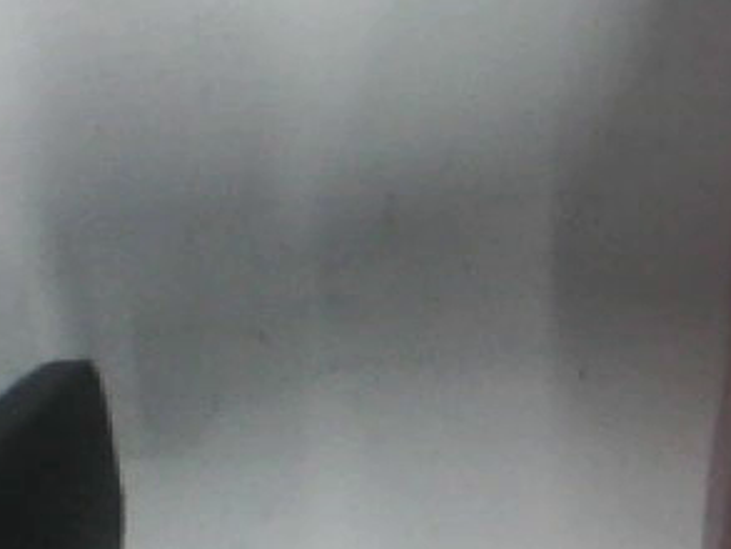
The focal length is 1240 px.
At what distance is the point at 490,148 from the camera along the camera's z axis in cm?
11.7

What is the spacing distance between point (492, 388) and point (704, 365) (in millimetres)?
22

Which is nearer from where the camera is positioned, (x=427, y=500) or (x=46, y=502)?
(x=46, y=502)

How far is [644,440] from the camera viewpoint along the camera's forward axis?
0.131 m

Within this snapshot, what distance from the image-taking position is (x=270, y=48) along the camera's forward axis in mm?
113

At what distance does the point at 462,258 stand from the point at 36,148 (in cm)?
4.1

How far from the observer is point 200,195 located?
0.119 m

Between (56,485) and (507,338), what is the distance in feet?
0.143

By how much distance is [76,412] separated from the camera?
0.119 m

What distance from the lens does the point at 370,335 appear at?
0.413ft

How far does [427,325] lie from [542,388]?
0.045 ft

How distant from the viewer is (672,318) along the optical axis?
125mm

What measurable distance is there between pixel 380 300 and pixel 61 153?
1.30 inches

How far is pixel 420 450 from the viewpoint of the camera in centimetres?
13.1

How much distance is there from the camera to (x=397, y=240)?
0.398ft

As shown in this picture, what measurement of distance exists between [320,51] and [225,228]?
0.020 metres

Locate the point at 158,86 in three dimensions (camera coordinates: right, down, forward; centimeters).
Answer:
(-1.9, -1.7, 11.5)

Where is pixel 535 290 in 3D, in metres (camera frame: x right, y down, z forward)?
(0.017, 0.002, 0.124)

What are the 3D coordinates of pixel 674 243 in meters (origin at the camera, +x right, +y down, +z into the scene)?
(0.030, -0.003, 0.121)

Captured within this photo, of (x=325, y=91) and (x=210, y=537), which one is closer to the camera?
(x=325, y=91)
